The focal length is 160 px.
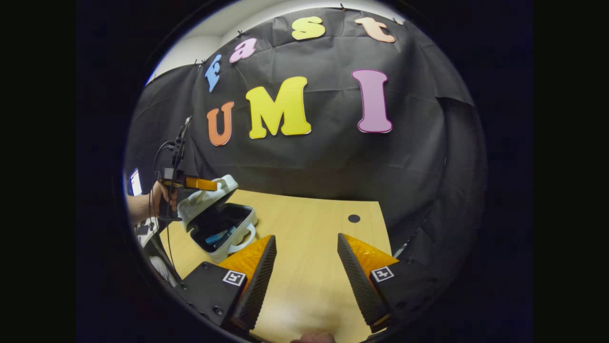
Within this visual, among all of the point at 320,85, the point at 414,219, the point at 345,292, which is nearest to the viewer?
the point at 345,292

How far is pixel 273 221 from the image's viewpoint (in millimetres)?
695

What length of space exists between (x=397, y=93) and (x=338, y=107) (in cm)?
28.4

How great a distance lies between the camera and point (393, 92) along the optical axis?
465mm

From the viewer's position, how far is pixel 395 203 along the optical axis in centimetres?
72.1

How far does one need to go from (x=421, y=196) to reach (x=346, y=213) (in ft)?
1.428

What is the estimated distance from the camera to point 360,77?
466mm

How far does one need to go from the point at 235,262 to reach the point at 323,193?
72.4 cm

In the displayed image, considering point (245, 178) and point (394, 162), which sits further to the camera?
point (245, 178)

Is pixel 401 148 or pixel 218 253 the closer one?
pixel 218 253

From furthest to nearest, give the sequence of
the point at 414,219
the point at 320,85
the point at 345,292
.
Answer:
the point at 414,219 > the point at 320,85 > the point at 345,292

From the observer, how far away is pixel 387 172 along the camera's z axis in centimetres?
65.4

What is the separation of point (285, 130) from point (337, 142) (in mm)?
247

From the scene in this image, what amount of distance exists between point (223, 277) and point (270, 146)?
2.455ft

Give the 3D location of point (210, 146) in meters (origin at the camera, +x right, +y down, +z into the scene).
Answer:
(-0.592, -0.285, 0.840)

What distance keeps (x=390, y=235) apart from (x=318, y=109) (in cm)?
91.0

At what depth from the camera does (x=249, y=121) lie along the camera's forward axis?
72.0 cm

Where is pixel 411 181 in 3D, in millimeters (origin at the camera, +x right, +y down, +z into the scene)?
(535, -24, 638)

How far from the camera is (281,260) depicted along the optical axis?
0.483 meters

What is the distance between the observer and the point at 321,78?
517 millimetres

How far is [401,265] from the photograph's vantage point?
0.250 ft

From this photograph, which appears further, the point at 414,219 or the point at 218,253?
the point at 414,219

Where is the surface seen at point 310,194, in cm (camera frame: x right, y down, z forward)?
(3.9, 5.1, 83.2)
